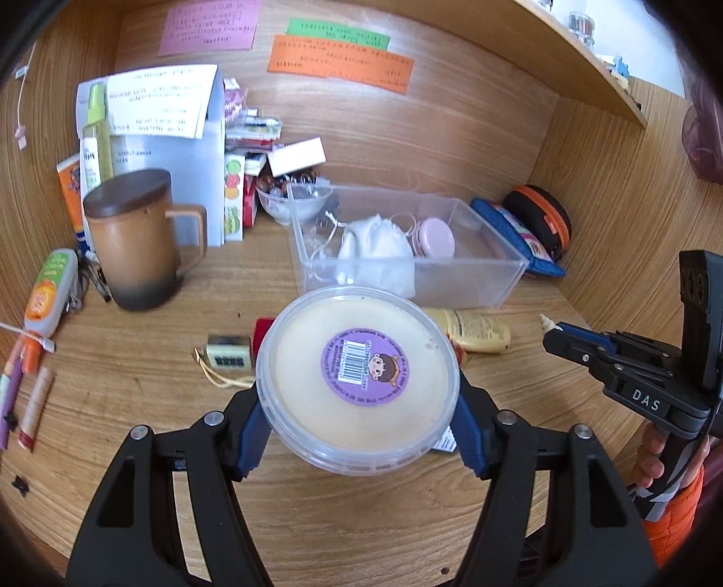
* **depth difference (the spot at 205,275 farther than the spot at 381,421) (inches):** 7
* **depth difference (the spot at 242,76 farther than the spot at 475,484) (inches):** 4
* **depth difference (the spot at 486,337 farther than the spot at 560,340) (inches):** 4
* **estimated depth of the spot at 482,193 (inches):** 19
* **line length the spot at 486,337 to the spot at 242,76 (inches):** 18
